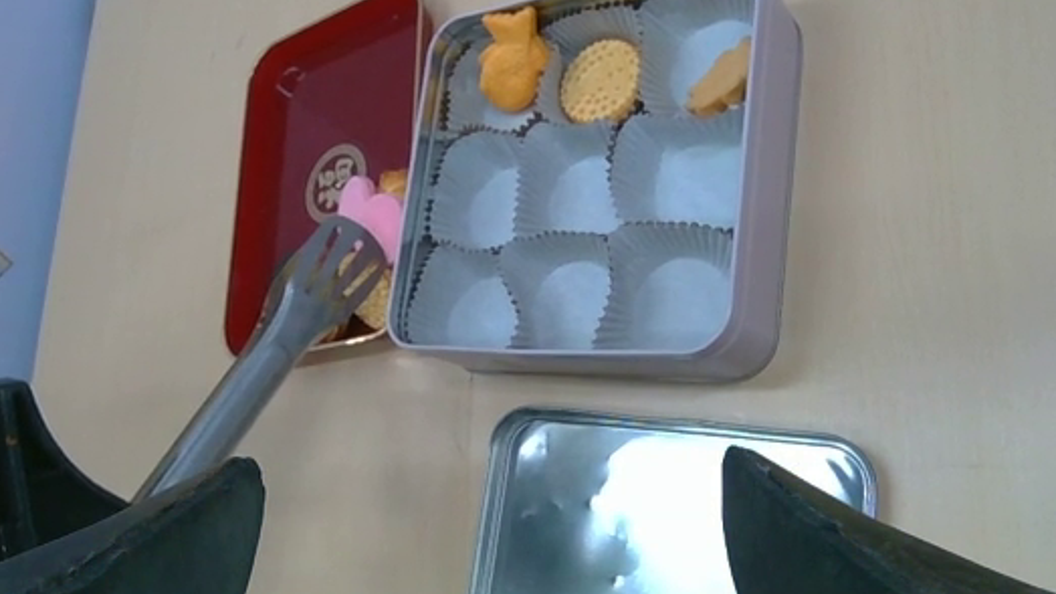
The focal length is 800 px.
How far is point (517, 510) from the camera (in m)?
0.41
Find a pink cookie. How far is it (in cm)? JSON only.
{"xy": [372, 209], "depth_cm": 48.0}
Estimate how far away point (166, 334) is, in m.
0.61
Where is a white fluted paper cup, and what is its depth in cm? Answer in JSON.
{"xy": [671, 269], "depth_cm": 37.3}
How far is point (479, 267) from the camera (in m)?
0.43
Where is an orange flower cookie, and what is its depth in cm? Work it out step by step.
Location: (515, 57)
Edge pixels: (513, 13), (513, 112)
Size in the image = 112 - 13 = 99 px
Real size ≈ 5.1 cm
Depth = focal length · real size / size in the image = 800 · 5.1 / 99 = 41.2 cm
